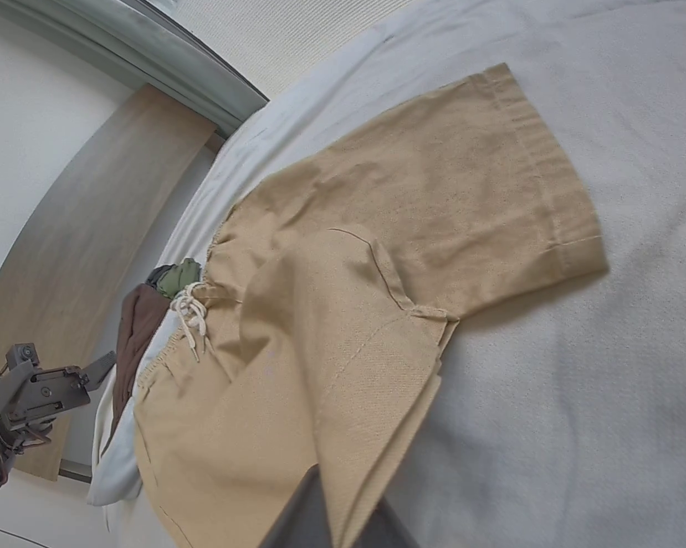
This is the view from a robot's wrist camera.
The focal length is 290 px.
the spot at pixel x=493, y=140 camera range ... 18.8 centimeters
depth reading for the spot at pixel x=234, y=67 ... 103.9 centimeters
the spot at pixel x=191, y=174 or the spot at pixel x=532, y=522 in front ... The spot at pixel x=532, y=522
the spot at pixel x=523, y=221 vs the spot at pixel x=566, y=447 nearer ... The spot at pixel x=566, y=447
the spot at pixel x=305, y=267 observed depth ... 14.2 centimeters
